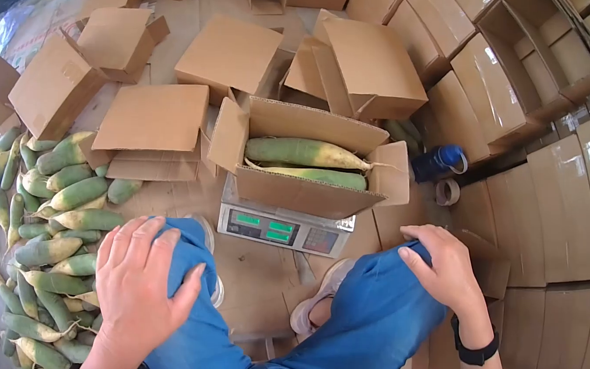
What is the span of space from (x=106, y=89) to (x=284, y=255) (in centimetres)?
79.0

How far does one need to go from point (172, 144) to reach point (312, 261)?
475 mm

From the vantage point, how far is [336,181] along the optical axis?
518 mm

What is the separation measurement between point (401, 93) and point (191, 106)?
51.0cm

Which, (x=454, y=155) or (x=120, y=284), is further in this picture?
(x=454, y=155)

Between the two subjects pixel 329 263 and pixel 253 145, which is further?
pixel 329 263

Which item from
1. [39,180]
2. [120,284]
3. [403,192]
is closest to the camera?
[120,284]

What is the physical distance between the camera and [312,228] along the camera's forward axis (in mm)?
673

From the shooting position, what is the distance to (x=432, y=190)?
0.892 meters

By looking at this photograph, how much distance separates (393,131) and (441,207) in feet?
1.085

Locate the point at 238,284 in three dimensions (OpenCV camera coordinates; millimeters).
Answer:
(-145, 266, 669)

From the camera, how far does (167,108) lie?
1.883ft

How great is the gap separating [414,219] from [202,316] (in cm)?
79.1

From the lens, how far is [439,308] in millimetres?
311

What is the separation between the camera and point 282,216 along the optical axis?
644 millimetres

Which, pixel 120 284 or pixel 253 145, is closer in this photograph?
pixel 120 284

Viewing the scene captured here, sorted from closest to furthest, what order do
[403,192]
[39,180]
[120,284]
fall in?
[120,284]
[403,192]
[39,180]

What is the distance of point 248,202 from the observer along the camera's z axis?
2.061 feet

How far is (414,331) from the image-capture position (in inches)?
12.12

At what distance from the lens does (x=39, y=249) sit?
437mm

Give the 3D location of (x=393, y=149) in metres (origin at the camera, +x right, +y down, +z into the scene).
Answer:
(0.193, -0.070, 0.498)

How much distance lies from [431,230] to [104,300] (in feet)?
1.248

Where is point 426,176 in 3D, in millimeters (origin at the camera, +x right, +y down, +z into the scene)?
(475, -37, 886)
